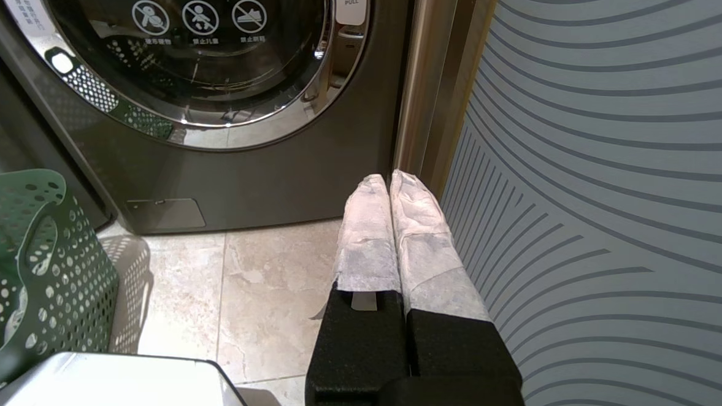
Depth comparison of the spot at pixel (x=97, y=230) and the spot at pixel (x=619, y=243): the farther is the spot at pixel (x=97, y=230).
Depth comparison of the spot at pixel (x=491, y=168) and the spot at pixel (x=304, y=161): the farther is the spot at pixel (x=304, y=161).
Straight-line distance, the spot at pixel (x=294, y=214) to the spot at pixel (x=97, y=230): 0.52 meters.
Along the camera's viewing axis, the spot at pixel (x=215, y=58) is 0.67 meters out.
